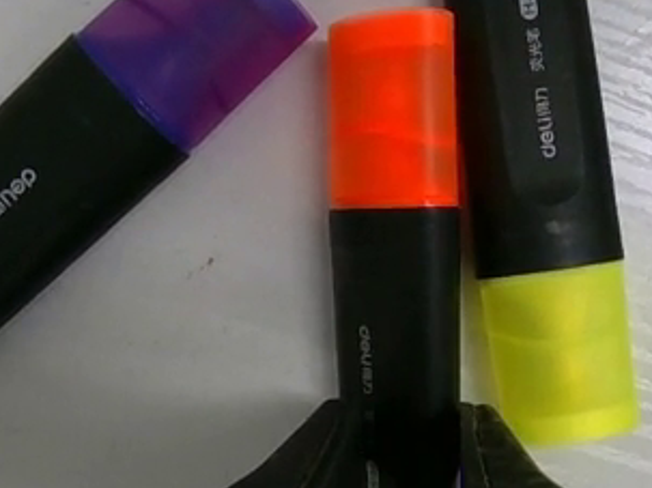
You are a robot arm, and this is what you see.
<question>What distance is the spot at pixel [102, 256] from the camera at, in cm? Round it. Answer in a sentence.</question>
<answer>Along the camera's viewing axis, the spot at pixel [102, 256] is 16 cm out.</answer>
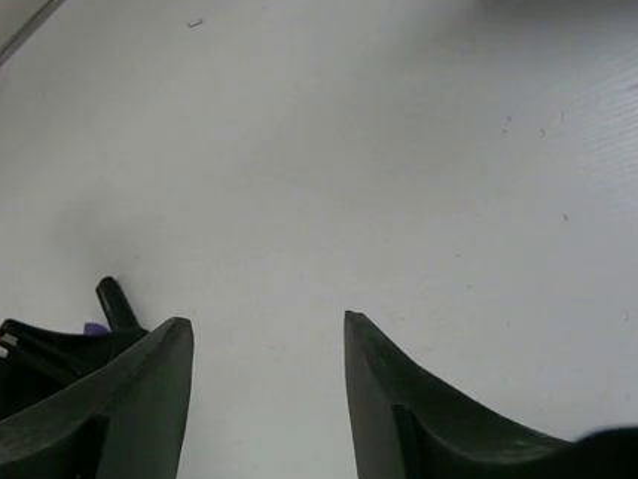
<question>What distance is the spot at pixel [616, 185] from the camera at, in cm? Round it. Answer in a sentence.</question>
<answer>Along the camera's viewing axis, the spot at pixel [616, 185] is 28 cm out.</answer>
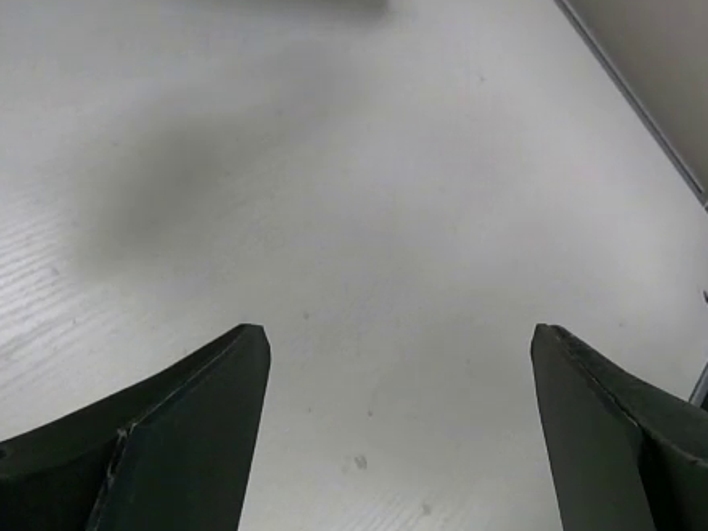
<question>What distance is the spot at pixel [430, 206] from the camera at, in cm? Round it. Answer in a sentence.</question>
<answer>Along the camera's viewing axis, the spot at pixel [430, 206] is 42 cm out.</answer>
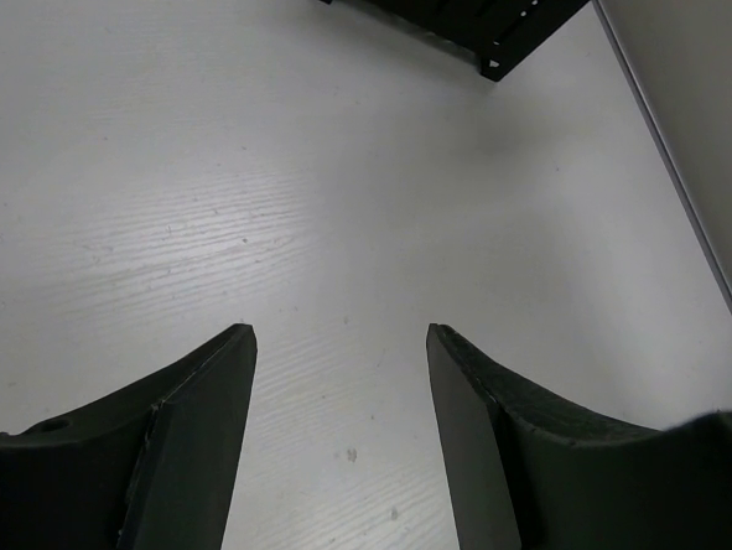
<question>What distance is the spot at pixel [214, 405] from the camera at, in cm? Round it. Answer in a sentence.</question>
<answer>Along the camera's viewing axis, the spot at pixel [214, 405] is 11 cm out.</answer>
